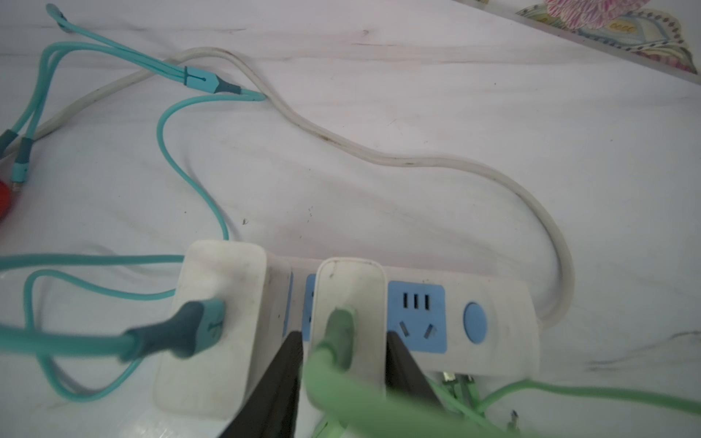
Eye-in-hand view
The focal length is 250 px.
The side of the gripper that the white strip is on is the right.
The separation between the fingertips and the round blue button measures 9 cm.
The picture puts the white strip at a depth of 14 cm.
